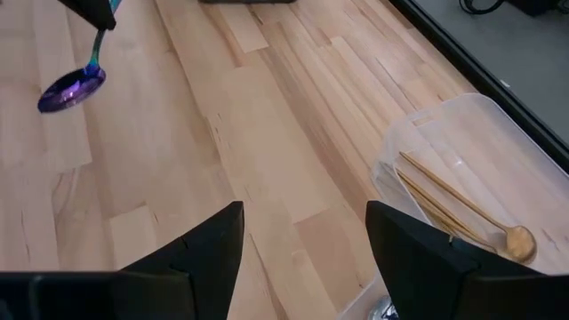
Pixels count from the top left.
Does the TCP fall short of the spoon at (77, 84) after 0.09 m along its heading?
yes
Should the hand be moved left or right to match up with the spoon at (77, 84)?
Left.
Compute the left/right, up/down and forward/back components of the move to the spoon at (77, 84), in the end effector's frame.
0.170 m left, then 0.033 m up, then 0.134 m forward.
